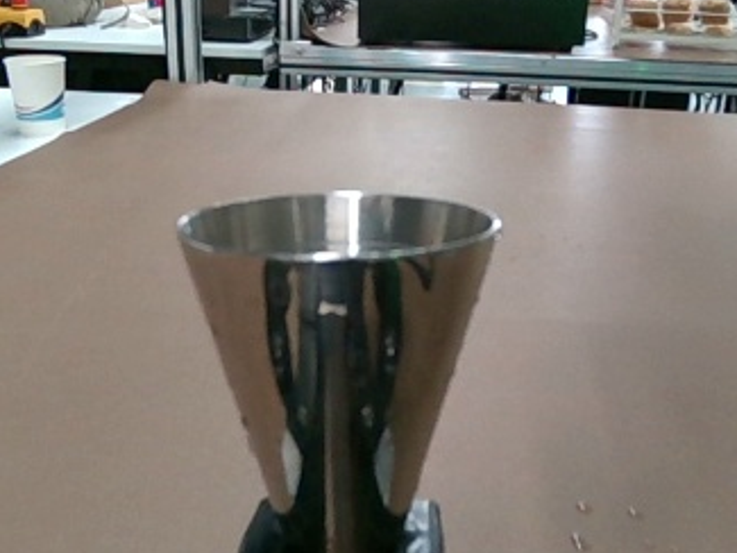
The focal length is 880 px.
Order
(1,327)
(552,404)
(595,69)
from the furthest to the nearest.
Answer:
(595,69) → (1,327) → (552,404)

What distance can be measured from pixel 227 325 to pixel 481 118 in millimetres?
1042

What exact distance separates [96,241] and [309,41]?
4.186 feet

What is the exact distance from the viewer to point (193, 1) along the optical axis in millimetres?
1230

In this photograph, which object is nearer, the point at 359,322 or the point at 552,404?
the point at 359,322

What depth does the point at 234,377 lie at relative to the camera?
0.121 metres

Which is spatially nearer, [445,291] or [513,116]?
[445,291]

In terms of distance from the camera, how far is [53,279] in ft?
1.915

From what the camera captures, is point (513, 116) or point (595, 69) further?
point (595, 69)

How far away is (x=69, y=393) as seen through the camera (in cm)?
44.3

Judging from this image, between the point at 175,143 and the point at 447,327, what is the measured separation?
884 mm

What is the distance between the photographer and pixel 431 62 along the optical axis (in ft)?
5.845

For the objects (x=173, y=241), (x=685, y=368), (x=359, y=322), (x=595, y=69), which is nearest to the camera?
(x=359, y=322)

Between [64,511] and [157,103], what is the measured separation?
890mm

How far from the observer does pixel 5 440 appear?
1.321 feet

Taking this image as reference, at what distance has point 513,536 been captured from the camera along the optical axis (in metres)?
0.343

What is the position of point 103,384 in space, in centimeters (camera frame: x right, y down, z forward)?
(-13.4, 5.4, 45.1)

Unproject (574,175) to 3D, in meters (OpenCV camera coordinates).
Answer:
(0.206, -0.101, 0.868)

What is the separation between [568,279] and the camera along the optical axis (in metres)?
0.599

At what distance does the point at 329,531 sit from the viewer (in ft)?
0.413

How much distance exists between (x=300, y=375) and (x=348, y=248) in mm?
35

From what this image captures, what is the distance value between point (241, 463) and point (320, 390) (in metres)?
0.285

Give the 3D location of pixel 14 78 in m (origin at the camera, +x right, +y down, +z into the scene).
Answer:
(-0.402, -0.226, 1.005)
